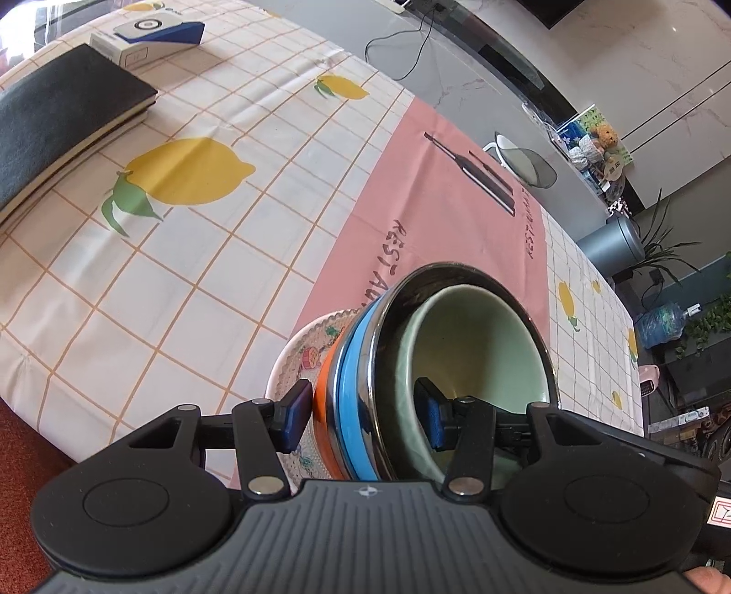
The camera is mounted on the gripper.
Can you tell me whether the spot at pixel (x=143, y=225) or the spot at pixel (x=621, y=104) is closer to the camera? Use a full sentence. Of the spot at pixel (x=621, y=104) and the spot at pixel (x=143, y=225), the one nearer the lens is the spot at pixel (x=143, y=225).
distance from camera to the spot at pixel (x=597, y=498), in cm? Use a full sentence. From where the picture was taken, the spot at pixel (x=597, y=498) is about 4.7 cm away.
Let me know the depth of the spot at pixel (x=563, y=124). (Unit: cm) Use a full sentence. The spot at pixel (x=563, y=124) has a depth from the camera of 132.4 cm.
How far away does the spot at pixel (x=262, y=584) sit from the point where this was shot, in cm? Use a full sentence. The range from the camera to the spot at pixel (x=262, y=584) is 3.5 cm.
